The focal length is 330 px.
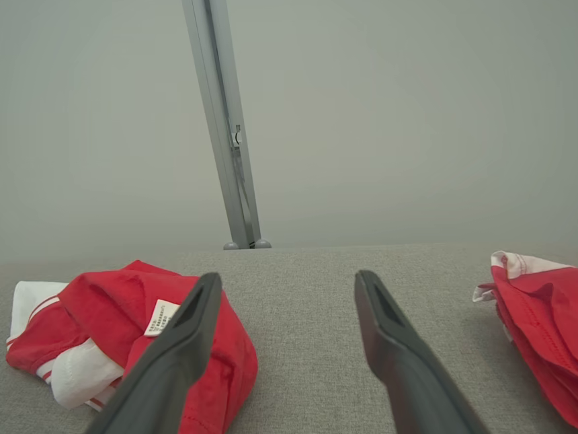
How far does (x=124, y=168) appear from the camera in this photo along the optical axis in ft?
2.49

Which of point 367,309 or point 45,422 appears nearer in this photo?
point 367,309

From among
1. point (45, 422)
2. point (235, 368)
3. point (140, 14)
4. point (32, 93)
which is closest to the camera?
point (235, 368)

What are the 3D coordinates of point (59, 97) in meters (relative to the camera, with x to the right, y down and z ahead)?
(-0.487, -0.252, 0.712)

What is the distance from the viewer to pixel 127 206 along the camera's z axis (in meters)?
0.80

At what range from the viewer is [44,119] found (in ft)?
2.41

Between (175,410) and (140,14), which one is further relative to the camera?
(140,14)

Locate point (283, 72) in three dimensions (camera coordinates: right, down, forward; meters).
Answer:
(-0.012, -0.268, 0.650)

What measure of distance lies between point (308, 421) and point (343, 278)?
18.6 cm

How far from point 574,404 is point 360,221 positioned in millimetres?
573

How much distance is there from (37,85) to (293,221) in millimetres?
614

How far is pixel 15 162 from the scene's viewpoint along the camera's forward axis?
0.78m

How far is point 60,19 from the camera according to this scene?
25.63 inches

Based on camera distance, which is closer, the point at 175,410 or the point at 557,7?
the point at 175,410

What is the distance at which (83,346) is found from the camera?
0.21 m

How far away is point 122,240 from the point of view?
0.84 m

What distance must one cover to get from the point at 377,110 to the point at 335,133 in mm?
88

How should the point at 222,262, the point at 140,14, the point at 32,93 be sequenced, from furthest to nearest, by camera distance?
1. the point at 32,93
2. the point at 140,14
3. the point at 222,262

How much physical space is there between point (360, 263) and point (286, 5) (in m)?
0.47

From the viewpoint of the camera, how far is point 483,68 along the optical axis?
600 millimetres

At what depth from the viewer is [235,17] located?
625 millimetres

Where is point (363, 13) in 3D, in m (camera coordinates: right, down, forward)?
(0.125, -0.342, 0.596)

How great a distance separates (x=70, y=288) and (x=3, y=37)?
2.468 feet
